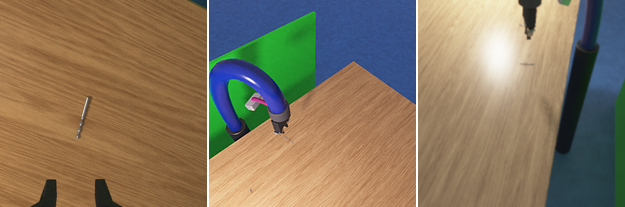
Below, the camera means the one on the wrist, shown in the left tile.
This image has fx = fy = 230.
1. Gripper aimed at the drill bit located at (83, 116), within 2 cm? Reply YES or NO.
YES
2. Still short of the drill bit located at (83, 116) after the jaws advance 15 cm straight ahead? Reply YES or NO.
NO
